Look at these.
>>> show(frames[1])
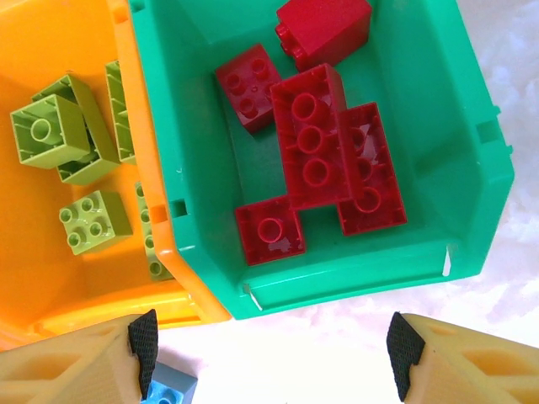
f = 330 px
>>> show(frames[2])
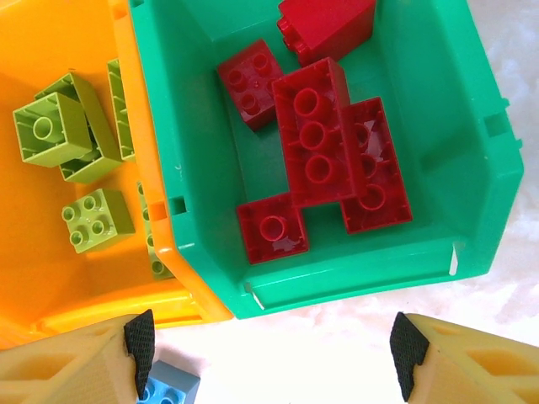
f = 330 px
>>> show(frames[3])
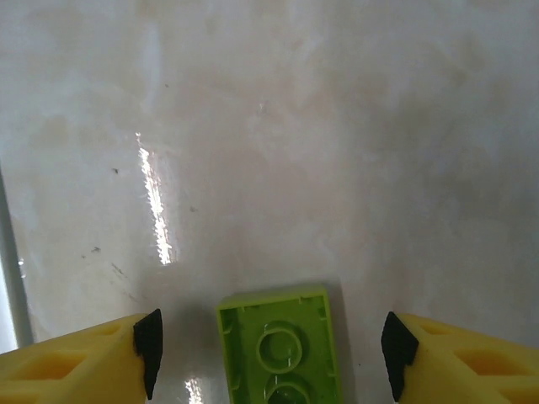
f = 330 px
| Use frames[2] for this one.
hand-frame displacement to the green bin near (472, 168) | Right: 7.0 cm, up: 3.4 cm, forward: 4.0 cm. |
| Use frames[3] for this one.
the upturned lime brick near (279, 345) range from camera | 10.4 cm. |
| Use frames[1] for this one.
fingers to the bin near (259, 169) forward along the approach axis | 12.2 cm. |
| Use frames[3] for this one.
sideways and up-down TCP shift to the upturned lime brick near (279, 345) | Right: 0.3 cm, down: 1.2 cm. |
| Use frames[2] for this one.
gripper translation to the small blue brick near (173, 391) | Left: 5.6 cm, down: 10.7 cm, forward: 5.5 cm. |
